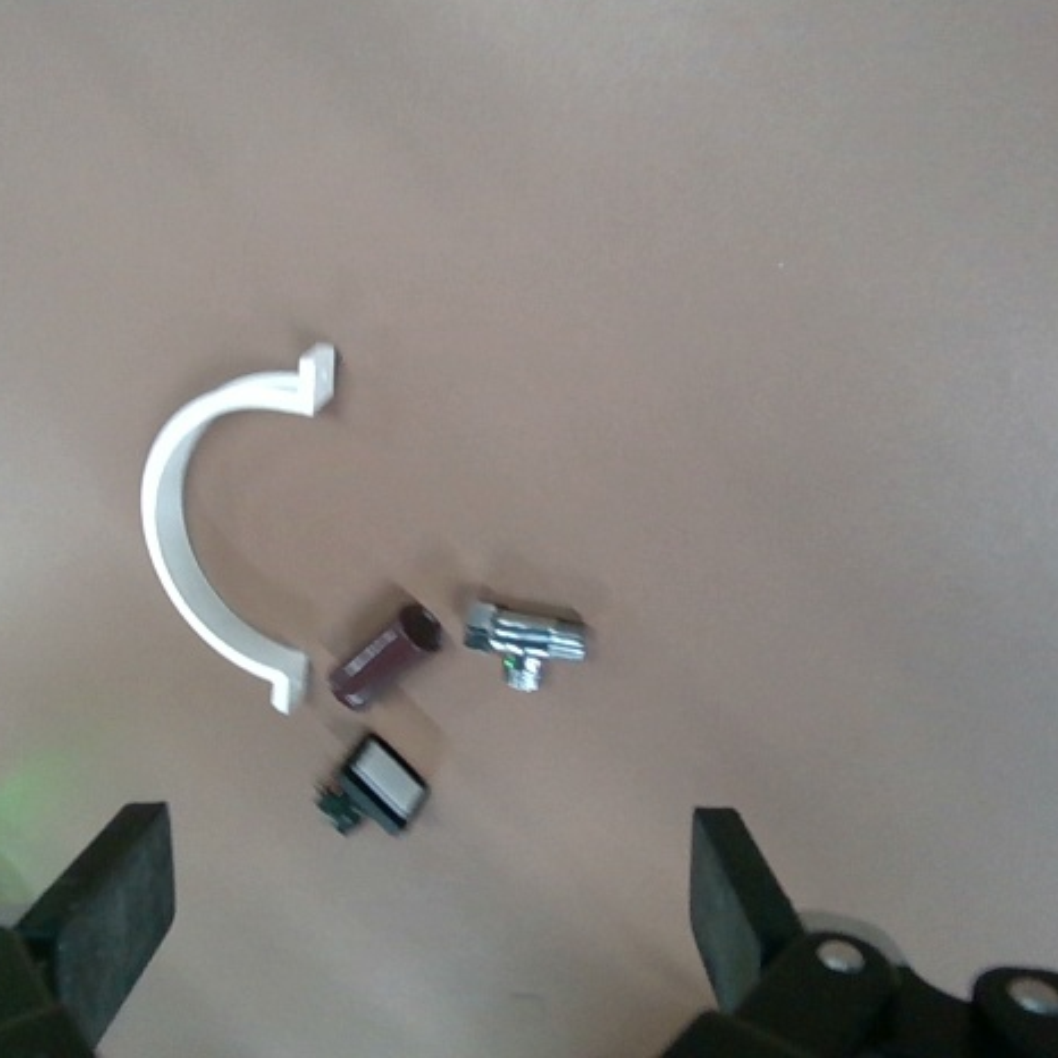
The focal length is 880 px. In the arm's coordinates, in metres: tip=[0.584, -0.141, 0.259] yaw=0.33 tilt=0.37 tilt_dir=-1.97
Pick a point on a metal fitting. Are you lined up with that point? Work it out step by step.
Metal fitting: pixel (532, 639)
Going straight down, the gripper lands at: (605, 460)
Gap right in the image ≈ -0.031 m
Gap up in the image ≈ -0.088 m
Image right, in the arm's axes = (cos(yaw), sin(yaw)) = (cos(0.33), sin(0.33)) = (0.946, 0.324)
Image up, in the arm's axes = (-sin(yaw), cos(yaw)) = (-0.324, 0.946)
Move = gap right * image right + gap up * image up = -0.031 * (0.946, 0.324) + (-0.088) * (-0.324, 0.946) = (-0.001, -0.093) m
New position = tip + move = (0.584, -0.141) + (-0.001, -0.093) = (0.583, -0.234) m
Length of the move = sqrt((-0.001)^2 + (-0.093)^2) = 0.093 m
Lined up (within 0.02 m)? 0.093 >= 0.02, so no
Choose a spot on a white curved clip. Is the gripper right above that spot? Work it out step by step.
White curved clip: pixel (294, 393)
Going straight down, the gripper lands at: (605, 460)
Gap right in the image ≈ -0.143 m
Gap up in the image ≈ 0.030 m
Image right, in the arm's axes = (cos(yaw), sin(yaw)) = (cos(0.33), sin(0.33)) = (0.946, 0.324)
Image up, in the arm's axes = (-sin(yaw), cos(yaw)) = (-0.324, 0.946)
Move = gap right * image right + gap up * image up = -0.143 * (0.946, 0.324) + 0.030 * (-0.324, 0.946) = (-0.145, -0.018) m
New position = tip + move = (0.584, -0.141) + (-0.145, -0.018) = (0.439, -0.159) m
Length of the move = sqrt((-0.145)^2 + (-0.018)^2) = 0.146 m
Lined up (within 0.02 m)? 0.146 >= 0.02, so no
